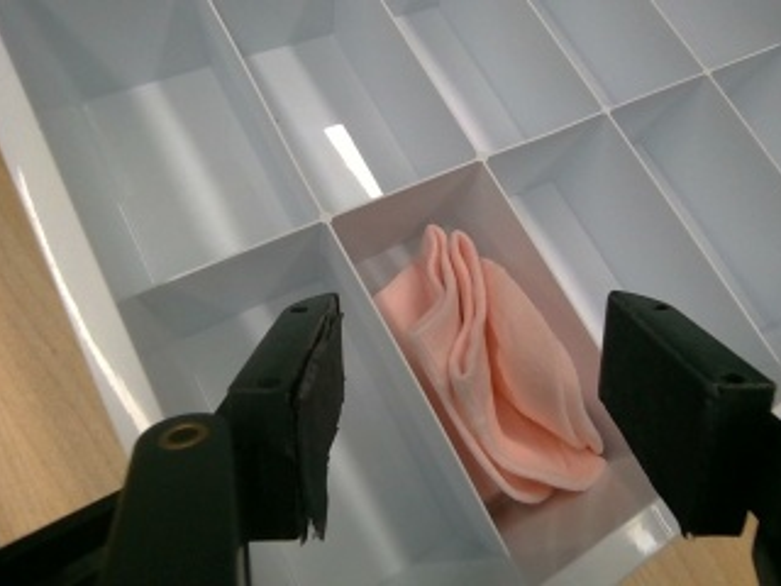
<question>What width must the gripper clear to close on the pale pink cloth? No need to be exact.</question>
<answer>42 mm</answer>
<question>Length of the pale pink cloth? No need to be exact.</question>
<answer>95 mm</answer>
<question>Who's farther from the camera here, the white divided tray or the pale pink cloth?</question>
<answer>The white divided tray</answer>
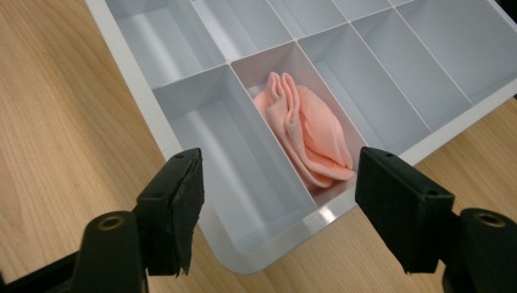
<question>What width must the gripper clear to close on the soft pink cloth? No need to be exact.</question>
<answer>40 mm</answer>
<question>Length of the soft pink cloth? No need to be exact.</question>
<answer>98 mm</answer>
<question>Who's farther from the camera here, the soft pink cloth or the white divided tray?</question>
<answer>The white divided tray</answer>
